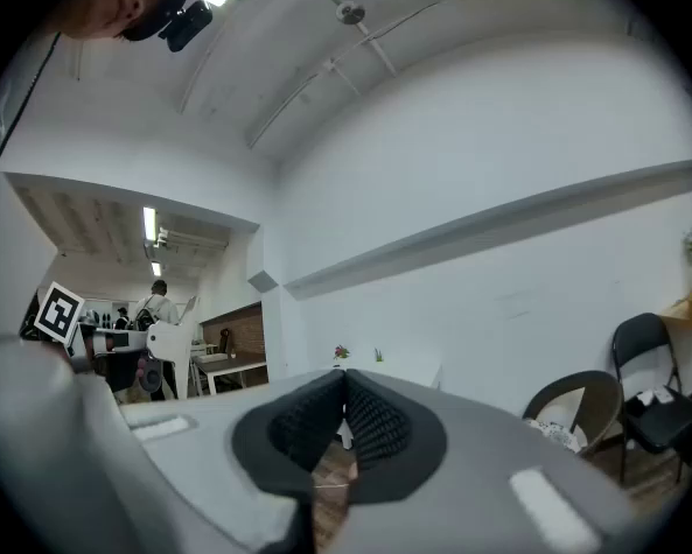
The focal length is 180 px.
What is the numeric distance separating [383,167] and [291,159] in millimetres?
1464

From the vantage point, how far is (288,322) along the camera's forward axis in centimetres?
156.7

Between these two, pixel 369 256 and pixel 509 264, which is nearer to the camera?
pixel 509 264

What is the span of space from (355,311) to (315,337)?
1.603ft

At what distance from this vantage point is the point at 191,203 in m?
1.185

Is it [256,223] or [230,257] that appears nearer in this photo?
[256,223]

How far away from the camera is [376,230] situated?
42.49 inches

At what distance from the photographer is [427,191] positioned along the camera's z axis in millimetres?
904

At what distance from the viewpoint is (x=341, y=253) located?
4.026 ft

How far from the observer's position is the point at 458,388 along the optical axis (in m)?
0.800

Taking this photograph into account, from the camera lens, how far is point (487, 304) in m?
0.793

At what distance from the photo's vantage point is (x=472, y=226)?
88.6cm

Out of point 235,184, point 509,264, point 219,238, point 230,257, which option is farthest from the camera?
point 219,238

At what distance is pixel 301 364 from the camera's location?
151.3cm

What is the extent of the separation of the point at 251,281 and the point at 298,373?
1046 millimetres

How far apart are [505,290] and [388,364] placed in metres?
0.827

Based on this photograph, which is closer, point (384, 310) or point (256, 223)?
point (384, 310)

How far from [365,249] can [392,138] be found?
0.873 meters

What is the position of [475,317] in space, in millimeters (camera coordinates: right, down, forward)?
(706, 220, 820)

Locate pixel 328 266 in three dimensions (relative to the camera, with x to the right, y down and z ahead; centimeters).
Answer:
(-12.8, -7.8, 128.8)

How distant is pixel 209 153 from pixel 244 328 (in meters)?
2.423

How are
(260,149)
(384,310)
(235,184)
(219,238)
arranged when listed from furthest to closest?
1. (219,238)
2. (260,149)
3. (235,184)
4. (384,310)

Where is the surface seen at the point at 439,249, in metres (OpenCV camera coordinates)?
(0.567, -0.172, 0.993)
